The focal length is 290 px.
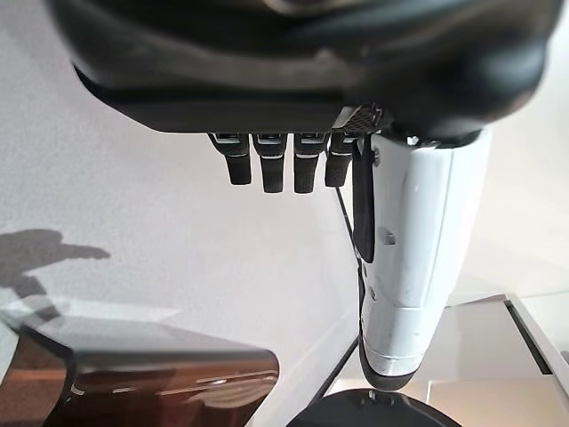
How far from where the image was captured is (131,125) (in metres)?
0.710

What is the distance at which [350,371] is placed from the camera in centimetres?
112.9

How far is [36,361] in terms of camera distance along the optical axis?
46.6 centimetres

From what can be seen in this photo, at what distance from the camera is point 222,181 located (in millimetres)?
938

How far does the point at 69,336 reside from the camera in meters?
0.513
